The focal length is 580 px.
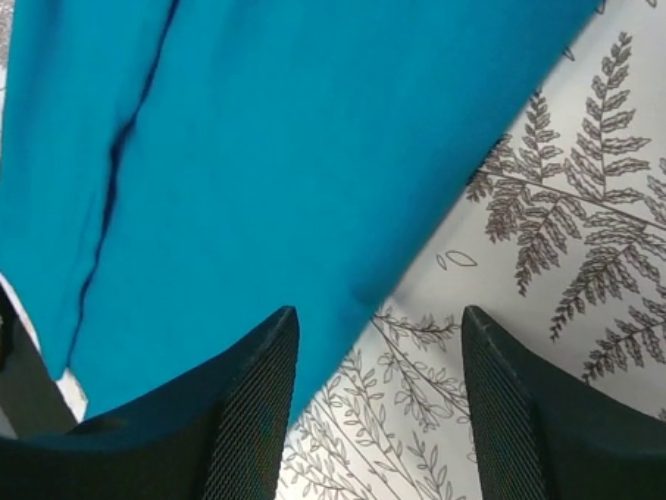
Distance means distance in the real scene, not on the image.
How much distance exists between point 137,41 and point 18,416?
0.355 meters

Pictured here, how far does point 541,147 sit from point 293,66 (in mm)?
79

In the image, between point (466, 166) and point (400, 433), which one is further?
point (400, 433)

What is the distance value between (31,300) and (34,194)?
0.235ft

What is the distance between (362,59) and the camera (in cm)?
15.0

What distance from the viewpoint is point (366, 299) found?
0.169 meters

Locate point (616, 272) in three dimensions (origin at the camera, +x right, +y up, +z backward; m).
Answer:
(0.062, -0.005, -0.120)

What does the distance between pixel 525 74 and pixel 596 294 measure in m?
0.051

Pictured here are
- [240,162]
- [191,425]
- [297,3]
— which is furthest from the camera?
[240,162]

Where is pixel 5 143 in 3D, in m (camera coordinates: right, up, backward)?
(-0.175, 0.057, -0.324)

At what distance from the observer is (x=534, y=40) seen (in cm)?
11.5

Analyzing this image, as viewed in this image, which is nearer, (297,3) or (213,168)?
(297,3)

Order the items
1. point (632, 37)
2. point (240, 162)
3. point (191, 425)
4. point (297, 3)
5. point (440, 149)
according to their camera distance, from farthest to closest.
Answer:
point (240, 162) → point (297, 3) → point (440, 149) → point (632, 37) → point (191, 425)

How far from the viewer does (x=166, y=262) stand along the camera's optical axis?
24.8 cm

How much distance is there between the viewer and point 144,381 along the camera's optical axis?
0.283 metres

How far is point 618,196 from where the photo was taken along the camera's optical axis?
0.117m

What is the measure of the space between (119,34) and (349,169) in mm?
132

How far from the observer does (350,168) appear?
0.161m

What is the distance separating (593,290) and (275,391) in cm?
7.3

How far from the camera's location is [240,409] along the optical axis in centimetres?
9.2

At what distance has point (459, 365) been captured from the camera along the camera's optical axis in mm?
155

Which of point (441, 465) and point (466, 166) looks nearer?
point (466, 166)

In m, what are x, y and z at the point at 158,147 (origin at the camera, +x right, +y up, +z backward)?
(-0.069, 0.041, -0.236)
